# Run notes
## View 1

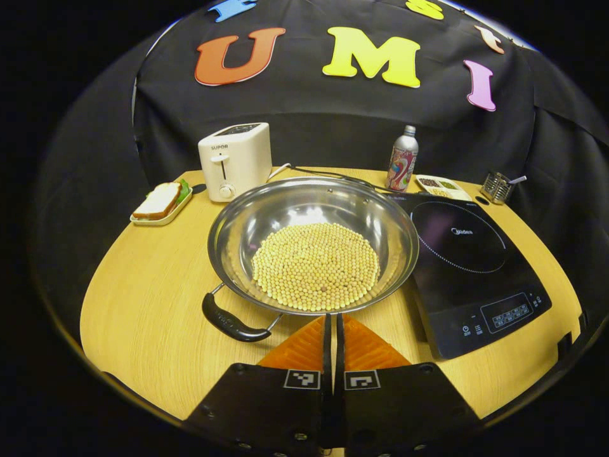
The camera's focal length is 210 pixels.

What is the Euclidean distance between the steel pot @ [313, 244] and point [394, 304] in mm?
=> 145
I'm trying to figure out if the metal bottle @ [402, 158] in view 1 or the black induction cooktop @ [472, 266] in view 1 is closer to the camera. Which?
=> black induction cooktop
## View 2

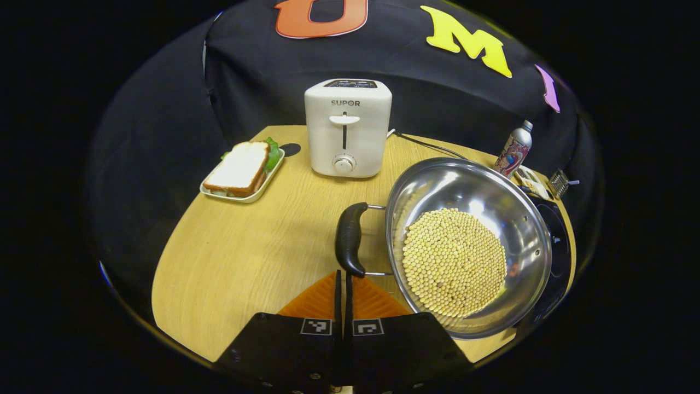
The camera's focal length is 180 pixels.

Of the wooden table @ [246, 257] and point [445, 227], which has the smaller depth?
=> wooden table @ [246, 257]
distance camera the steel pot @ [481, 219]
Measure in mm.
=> 225
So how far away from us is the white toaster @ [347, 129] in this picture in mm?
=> 207
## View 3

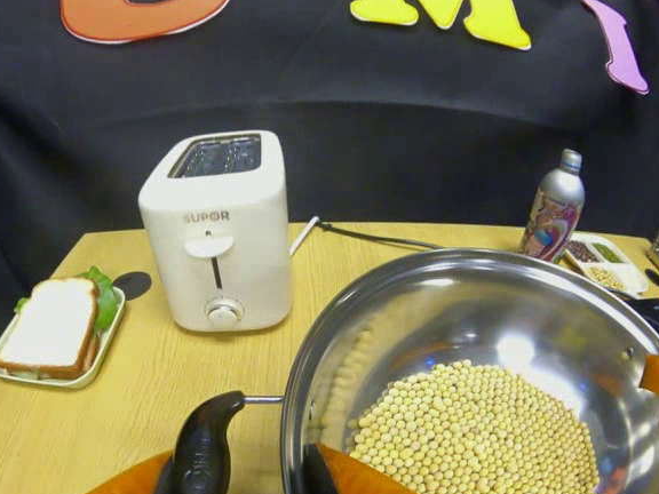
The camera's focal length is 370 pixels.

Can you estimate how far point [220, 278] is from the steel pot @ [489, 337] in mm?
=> 216
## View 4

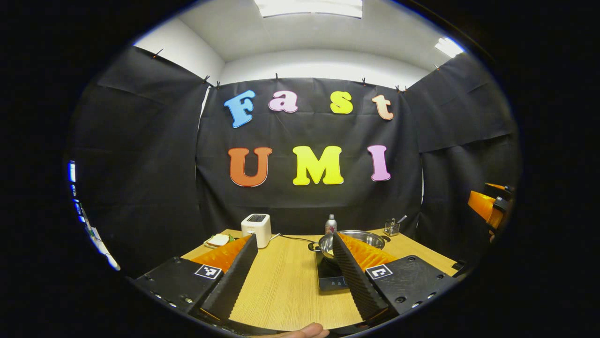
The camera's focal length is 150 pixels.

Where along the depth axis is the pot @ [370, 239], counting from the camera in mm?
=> 501
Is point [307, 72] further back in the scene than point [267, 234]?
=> yes
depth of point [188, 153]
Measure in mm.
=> 834
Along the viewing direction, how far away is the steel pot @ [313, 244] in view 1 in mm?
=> 292
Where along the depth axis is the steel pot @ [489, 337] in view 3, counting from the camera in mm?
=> 242
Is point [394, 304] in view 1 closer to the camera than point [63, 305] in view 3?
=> yes
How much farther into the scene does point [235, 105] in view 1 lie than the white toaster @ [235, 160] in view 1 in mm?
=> 175
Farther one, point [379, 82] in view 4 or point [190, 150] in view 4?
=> point [379, 82] in view 4
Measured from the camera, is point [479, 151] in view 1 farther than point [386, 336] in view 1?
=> yes
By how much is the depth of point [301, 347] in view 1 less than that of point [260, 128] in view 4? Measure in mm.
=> 909
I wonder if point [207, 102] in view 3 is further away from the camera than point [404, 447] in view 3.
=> yes
